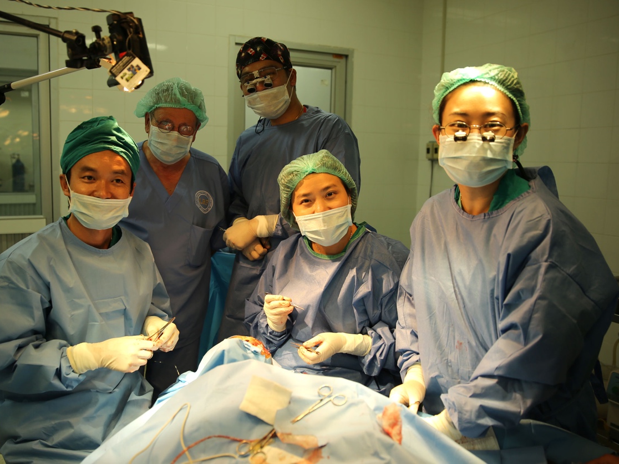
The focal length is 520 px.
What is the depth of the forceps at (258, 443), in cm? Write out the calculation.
Edges: (236, 450), (275, 434)
Actual span ~ 10.2 cm
Apparent span = sqrt((275 - 236)**2 + (450 - 434)**2) = 42 px
Depth = focal length * actual span / apparent span = 520 * 10.2 / 42 = 126.3 cm
